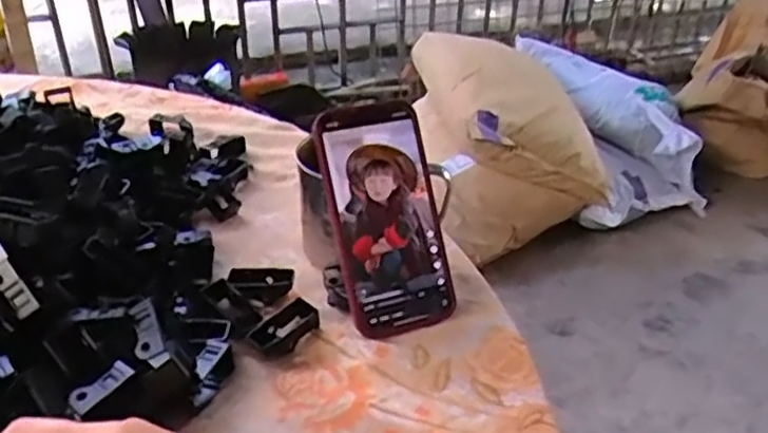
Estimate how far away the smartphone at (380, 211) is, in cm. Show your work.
Edges: (360, 104), (408, 332)
Actual span across the line of sight ≈ 16.5 cm
Span in the image = √((408 - 360)² + (332 - 104)²) = 233 px
Focal length ≈ 690 px
Depth = focal length × actual span / span in the image = 690 × 16.5 / 233 = 48.9 cm
